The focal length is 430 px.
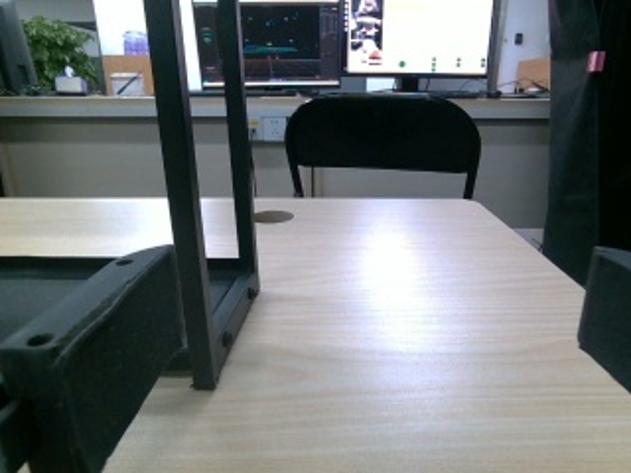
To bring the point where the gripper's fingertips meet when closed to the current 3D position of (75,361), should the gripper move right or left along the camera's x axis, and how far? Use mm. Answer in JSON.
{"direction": "left", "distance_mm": 48}

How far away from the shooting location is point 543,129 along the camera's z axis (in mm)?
1500

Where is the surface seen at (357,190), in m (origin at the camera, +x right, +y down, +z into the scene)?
(0.159, -0.172, 1.598)

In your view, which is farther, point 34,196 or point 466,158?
point 34,196

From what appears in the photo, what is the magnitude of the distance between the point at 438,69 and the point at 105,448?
1847 mm

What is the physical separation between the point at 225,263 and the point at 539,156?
1.54 metres

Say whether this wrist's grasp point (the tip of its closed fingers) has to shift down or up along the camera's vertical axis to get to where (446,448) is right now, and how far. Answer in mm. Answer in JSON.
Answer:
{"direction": "down", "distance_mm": 76}

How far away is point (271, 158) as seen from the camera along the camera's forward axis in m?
1.60

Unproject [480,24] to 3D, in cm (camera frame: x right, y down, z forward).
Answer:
(63.5, -81.8, 162.0)

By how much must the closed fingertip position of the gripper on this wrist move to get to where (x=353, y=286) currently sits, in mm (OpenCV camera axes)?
(12, 29, 193)

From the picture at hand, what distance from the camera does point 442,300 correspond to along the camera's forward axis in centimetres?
28.2

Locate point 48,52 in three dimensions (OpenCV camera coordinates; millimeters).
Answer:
(-2114, -1465, 3524)

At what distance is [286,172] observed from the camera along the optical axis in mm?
1611

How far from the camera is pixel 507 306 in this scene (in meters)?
0.27

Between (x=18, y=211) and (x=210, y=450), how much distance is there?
0.47 metres

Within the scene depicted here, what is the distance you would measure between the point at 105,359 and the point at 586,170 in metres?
1.39

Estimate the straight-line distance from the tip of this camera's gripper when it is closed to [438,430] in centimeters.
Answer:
10.1

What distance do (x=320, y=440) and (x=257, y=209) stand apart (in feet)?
1.15

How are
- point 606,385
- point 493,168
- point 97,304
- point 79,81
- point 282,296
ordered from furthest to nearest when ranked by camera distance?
1. point 79,81
2. point 493,168
3. point 282,296
4. point 606,385
5. point 97,304

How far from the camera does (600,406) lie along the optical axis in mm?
182

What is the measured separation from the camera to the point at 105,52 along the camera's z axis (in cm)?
391.3

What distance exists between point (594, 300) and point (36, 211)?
56.9 cm

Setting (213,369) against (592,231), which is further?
(592,231)

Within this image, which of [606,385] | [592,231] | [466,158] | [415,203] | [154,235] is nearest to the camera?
[606,385]

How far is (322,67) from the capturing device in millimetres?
1816

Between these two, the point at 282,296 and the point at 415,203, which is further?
the point at 415,203

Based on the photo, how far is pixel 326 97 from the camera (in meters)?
0.94
